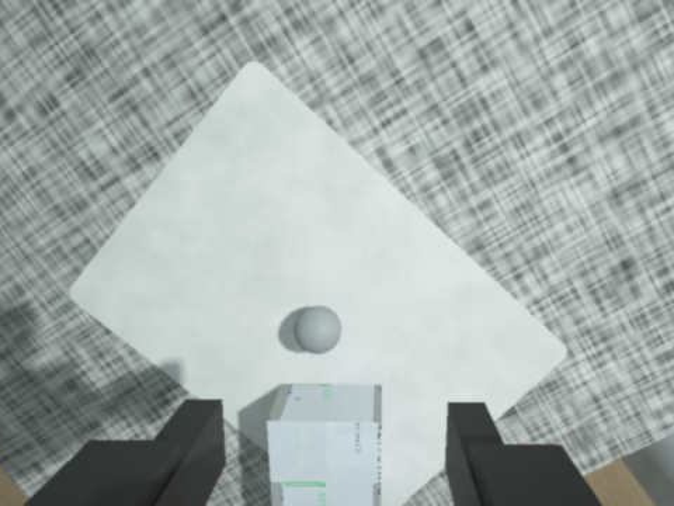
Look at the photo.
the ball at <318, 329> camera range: 39.1 cm.
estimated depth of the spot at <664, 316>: 40.3 cm.
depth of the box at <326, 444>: 39.0 cm.
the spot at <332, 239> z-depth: 41.4 cm.
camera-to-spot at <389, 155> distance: 39.4 cm.
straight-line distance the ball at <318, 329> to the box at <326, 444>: 9.8 cm.
